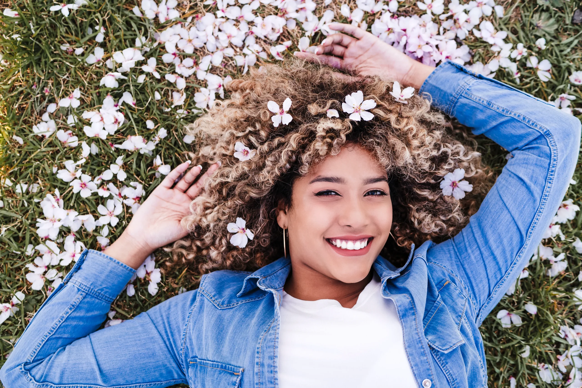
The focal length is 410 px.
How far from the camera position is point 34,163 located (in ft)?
8.61

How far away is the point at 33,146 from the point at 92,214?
0.58 meters

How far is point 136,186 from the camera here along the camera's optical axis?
2619 mm

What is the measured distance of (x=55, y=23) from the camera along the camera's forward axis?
103 inches

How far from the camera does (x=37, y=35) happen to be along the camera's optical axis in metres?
2.63

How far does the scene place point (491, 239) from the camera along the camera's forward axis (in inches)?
87.2

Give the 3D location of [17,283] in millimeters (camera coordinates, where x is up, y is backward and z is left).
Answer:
(-563, -2605, 1723)

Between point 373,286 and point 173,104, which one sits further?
point 173,104

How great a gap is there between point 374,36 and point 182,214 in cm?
159

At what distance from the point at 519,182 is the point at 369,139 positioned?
0.87m

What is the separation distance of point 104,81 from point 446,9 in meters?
2.24

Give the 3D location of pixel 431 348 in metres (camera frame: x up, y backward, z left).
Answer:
(-0.77, -2.06, -0.70)

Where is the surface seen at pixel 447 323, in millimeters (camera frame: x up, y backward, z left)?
(-663, -2111, -798)

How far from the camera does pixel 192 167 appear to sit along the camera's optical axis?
2.59 m

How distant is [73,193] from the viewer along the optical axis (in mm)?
2621

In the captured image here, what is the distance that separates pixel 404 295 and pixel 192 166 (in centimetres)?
146

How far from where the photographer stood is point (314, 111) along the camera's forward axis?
2.07 meters

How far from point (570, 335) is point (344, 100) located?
207cm

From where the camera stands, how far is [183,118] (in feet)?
8.70

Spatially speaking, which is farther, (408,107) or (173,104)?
(173,104)

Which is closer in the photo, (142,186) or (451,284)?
(451,284)
